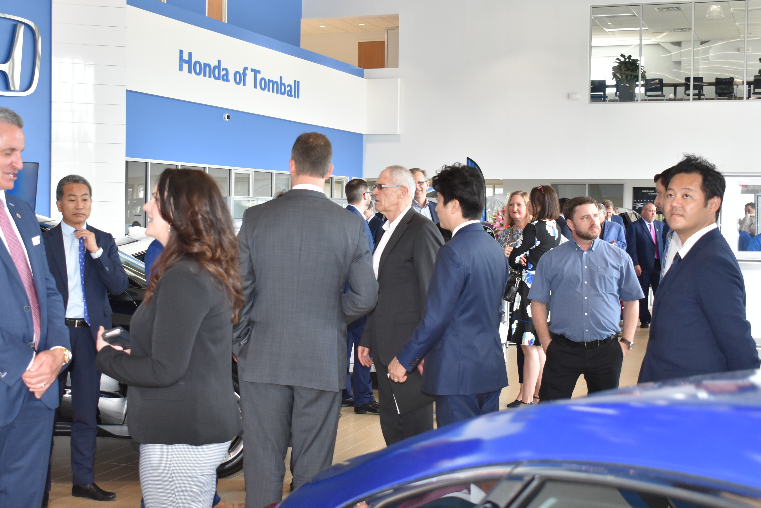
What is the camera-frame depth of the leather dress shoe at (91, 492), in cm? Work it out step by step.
Edge pixels: (72, 487), (116, 495)
Physical span across the view: about 24.7 cm
Apparent span = sqrt((116 - 72)^2 + (495 - 487)^2) = 45 px
Focal length: about 1130 px
Distance = focal length * physical span / apparent span = 1130 * 24.7 / 45 = 620.2 cm
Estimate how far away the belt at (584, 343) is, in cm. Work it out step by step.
Edge pixels: (551, 336), (617, 338)
Physical span across the view: about 33.7 cm
Apparent span = sqrt((617 - 551)^2 + (338 - 336)^2) = 66 px
Distance = focal length * physical span / apparent span = 1130 * 33.7 / 66 = 577.0 cm
